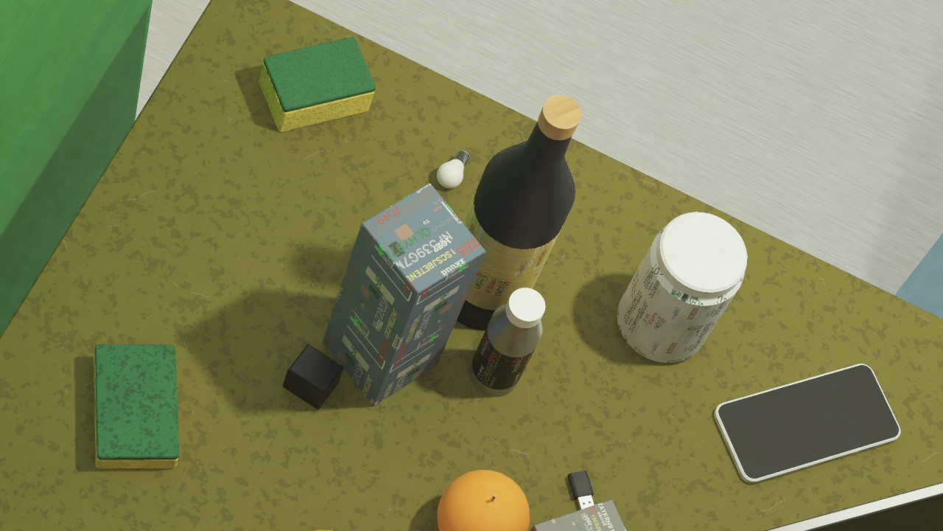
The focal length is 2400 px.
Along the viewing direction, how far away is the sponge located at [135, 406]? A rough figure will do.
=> roughly 1.9 m
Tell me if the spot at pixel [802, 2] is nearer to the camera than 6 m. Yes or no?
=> yes
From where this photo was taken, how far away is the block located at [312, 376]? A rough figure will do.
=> roughly 2.0 m
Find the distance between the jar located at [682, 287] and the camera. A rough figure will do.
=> roughly 2.0 m
